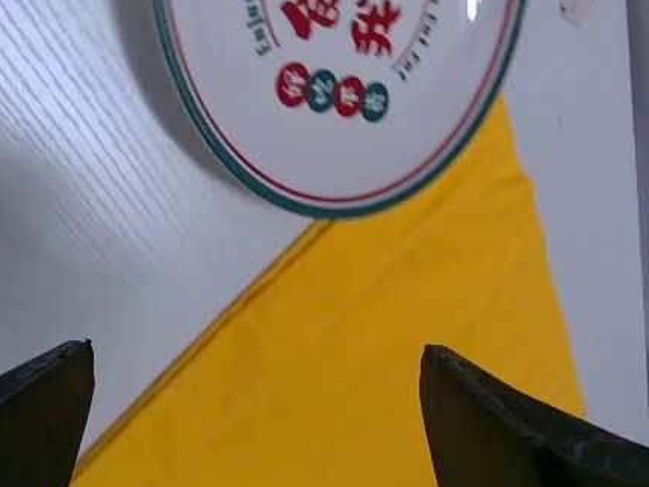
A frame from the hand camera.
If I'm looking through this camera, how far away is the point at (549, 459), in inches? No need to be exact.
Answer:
approximately 3 in
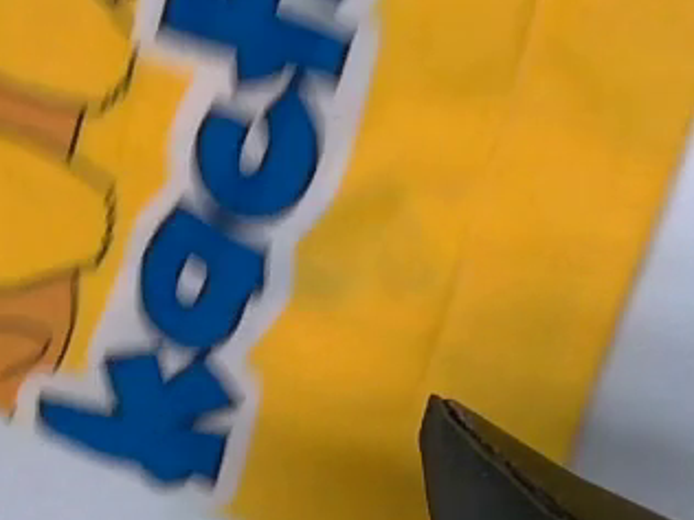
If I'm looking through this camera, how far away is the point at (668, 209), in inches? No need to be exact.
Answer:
approximately 10 in
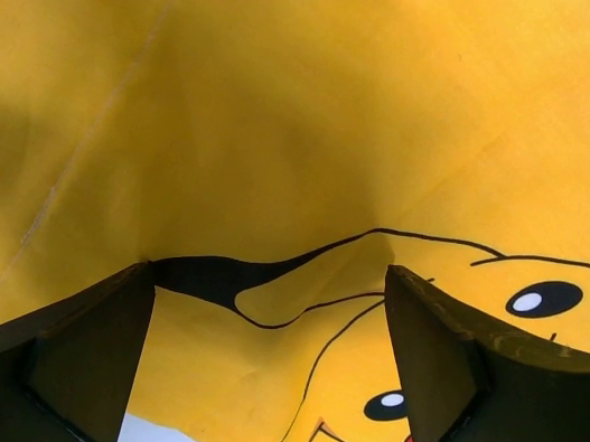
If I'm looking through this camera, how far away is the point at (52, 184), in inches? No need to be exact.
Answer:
approximately 5 in
